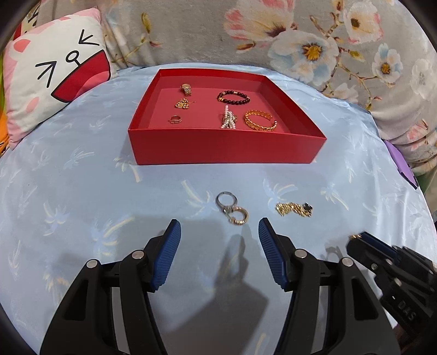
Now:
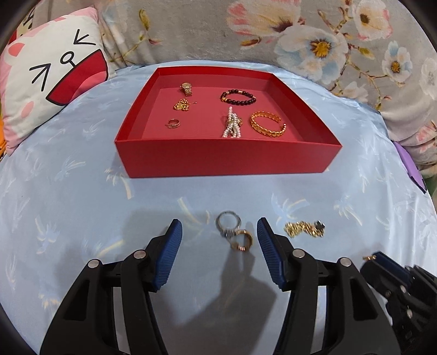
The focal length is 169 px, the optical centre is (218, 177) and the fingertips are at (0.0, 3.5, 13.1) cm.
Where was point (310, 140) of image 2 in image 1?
[297, 133]
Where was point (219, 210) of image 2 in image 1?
[217, 190]
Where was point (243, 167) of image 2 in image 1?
[238, 157]
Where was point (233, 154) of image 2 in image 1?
[230, 144]
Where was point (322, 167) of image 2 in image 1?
[309, 158]
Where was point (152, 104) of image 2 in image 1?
[155, 102]
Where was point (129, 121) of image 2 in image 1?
[138, 114]
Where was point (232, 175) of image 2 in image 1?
[228, 163]
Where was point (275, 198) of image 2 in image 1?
[267, 182]
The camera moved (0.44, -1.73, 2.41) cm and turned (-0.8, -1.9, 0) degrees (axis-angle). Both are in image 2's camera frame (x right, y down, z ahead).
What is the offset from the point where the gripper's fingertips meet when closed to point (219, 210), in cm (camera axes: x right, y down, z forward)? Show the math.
Same point in image 1: (217, 190)
Lens distortion: small
With the camera's turn undone = (217, 190) rotated by (0.8, 1.9, 0) degrees = (223, 188)
Parallax in y = 188 − 210 = -22 px
Pixels from centre = 188 − 177 = 11 px
Depth = (focal length × move down − pixels from centre × move ahead) ÷ parallax = (169 × (-1.73) − 11 × 2.41) ÷ (-22) = (-292.37 − 26.51) ÷ (-22) = -318.88 ÷ (-22) = 14.5 cm
Right of the camera = (x − centre x) × depth ÷ focal length = (219 − 218) × 14.5 ÷ 169 = 0.1 cm
Down from the camera = (y − centre y) × depth ÷ focal length = (210 − 177) × 14.5 ÷ 169 = 2.8 cm
Offset = (right, down, depth) − fingertips = (0.1, 2.8, 14.5) − (0.0, 3.5, 13.1) = (0.1, -0.7, 1.4) cm
Would the fingertips close on that exact spot? no
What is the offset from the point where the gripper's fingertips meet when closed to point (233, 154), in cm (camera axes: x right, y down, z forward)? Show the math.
Same point in image 1: (230, 144)
Lens distortion: small
With the camera's turn undone = (230, 144) rotated by (0.8, 1.9, 0) degrees = (236, 141)
Parallax in y = 141 − 154 = -13 px
Pixels from centre = 141 − 177 = -36 px
Depth = (focal length × move down − pixels from centre × move ahead) ÷ parallax = (169 × (-1.73) − (-36) × 2.41) ÷ (-13) = (-292.37 − (-86.76)) ÷ (-13) = -205.61 ÷ (-13) = 15.8 cm
Right of the camera = (x − centre x) × depth ÷ focal length = (233 − 218) × 15.8 ÷ 169 = 1.4 cm
Down from the camera = (y − centre y) × depth ÷ focal length = (154 − 177) × 15.8 ÷ 169 = -2.2 cm
Offset = (right, down, depth) − fingertips = (1.4, -2.2, 15.8) − (0.0, 3.5, 13.1) = (1.4, -5.7, 2.7) cm
Would the fingertips close on that exact spot? no
